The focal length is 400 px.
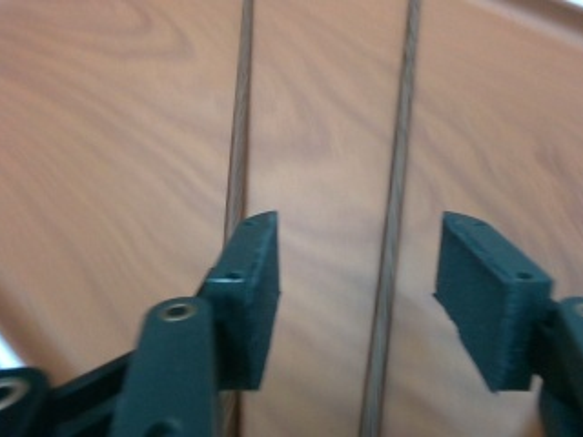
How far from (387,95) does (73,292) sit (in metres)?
0.159

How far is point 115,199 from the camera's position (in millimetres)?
181

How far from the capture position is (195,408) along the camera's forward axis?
49 millimetres

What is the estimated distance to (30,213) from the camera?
0.610 feet

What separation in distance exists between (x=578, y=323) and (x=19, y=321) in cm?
18.6

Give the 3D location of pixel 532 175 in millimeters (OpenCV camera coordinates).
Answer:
(99, -18, 153)

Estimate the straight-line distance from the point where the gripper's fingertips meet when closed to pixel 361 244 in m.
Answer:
0.043

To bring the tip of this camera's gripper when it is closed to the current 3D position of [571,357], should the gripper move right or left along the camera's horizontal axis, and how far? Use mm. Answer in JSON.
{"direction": "right", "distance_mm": 24}

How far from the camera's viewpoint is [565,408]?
59 mm

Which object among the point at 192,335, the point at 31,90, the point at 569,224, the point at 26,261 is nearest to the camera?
the point at 192,335

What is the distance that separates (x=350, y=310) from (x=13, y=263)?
143 millimetres

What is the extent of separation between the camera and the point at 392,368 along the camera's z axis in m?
0.133

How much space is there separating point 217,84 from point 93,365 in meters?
0.135

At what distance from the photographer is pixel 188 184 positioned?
178 millimetres

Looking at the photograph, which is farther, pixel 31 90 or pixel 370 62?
pixel 31 90

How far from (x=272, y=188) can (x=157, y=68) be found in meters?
0.099

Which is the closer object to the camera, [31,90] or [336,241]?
[336,241]

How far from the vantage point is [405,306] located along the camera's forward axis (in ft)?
0.462

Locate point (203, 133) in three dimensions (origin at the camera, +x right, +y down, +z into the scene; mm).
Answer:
(-41, -40, 189)

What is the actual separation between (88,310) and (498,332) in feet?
0.490

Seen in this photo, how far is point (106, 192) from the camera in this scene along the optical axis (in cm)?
18.4

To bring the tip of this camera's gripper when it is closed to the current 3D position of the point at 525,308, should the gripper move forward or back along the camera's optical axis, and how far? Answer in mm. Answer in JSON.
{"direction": "back", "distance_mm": 43}

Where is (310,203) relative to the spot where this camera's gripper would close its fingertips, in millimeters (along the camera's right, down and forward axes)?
(-10, -13, 53)

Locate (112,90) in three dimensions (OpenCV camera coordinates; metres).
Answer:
(-0.092, -0.066, 0.211)

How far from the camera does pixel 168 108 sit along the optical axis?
199 mm

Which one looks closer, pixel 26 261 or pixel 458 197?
pixel 458 197

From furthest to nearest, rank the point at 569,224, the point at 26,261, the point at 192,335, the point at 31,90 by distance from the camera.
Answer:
the point at 31,90 → the point at 26,261 → the point at 569,224 → the point at 192,335
